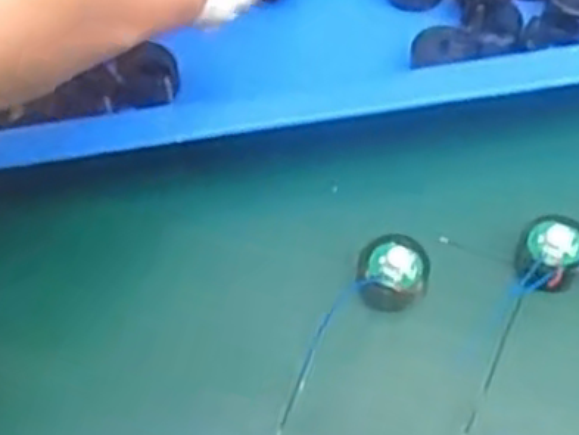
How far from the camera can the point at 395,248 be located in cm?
30.1

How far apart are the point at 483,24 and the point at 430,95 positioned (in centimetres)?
4.0

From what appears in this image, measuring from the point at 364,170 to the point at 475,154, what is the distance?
0.04 m

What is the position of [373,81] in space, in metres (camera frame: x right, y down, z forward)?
(0.028, -0.045, 0.333)

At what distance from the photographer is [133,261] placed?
328 millimetres

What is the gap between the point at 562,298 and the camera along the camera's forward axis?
1.003 ft

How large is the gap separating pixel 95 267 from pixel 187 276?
0.03m

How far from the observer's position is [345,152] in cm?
34.7

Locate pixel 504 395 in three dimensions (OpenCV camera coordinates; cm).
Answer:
(6.2, 5.1, 29.0)

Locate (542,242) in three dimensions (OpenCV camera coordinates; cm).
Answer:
(7.5, 0.7, 30.1)

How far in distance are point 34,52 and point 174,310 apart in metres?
0.12

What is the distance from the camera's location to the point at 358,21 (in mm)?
357

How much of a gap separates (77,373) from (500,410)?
13.3 cm

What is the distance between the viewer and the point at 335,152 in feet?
1.14

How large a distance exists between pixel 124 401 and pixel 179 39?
0.13m

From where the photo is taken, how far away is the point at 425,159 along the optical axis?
348 millimetres

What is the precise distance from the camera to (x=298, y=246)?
1.138 ft

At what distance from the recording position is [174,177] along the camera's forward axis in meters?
0.33

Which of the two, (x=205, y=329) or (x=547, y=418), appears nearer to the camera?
(x=547, y=418)
